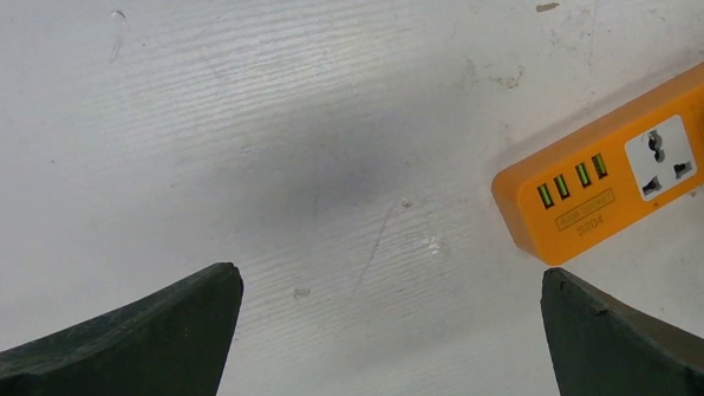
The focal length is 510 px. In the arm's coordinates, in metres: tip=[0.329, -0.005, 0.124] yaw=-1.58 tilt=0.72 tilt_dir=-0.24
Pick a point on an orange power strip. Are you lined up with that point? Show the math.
Orange power strip: pixel (571, 194)
Going straight down, the gripper lands at: (353, 207)
Gap right in the picture ≈ 0.104 m
Gap up in the picture ≈ 0.009 m
Picture right, in the arm's axes = (cos(yaw), sin(yaw)) = (cos(-1.58), sin(-1.58)) = (-0.009, -1.000)
Picture up, in the arm's axes = (-sin(yaw), cos(yaw)) = (1.000, -0.009)
Move = gap right · picture right + gap up · picture up = 0.104 · (-0.009, -1.000) + 0.009 · (1.000, -0.009) = (0.008, -0.104) m
New position = tip + move = (0.329, -0.005) + (0.008, -0.104) = (0.337, -0.109) m
Length of the move = √(0.008² + (-0.104)²) = 0.104 m
Lined up (within 0.02 m)? 0.104 ≥ 0.02, so no
